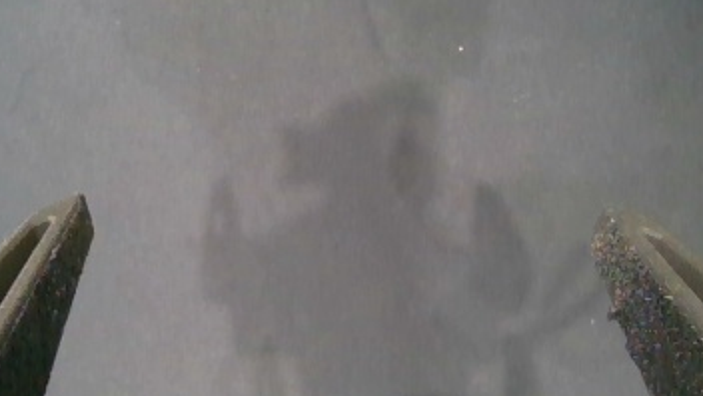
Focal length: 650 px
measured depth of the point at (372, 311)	10.8 in
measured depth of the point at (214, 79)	10.3 in
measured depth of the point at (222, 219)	10.6 in
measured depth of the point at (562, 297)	10.8 in
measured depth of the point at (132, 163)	10.5 in
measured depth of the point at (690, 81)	10.3 in
